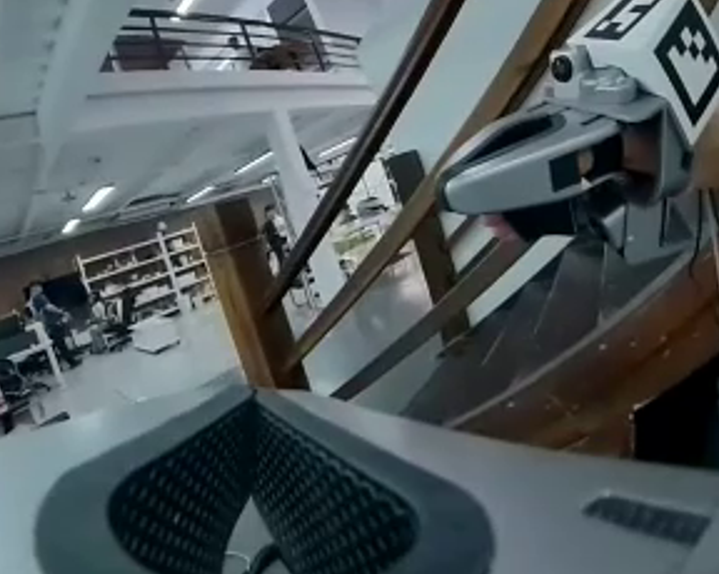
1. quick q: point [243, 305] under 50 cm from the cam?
no
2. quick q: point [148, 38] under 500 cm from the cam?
yes
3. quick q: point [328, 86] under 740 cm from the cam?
yes
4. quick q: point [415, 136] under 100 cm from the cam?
no
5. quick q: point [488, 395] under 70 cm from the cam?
no
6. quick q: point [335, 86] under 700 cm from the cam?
yes
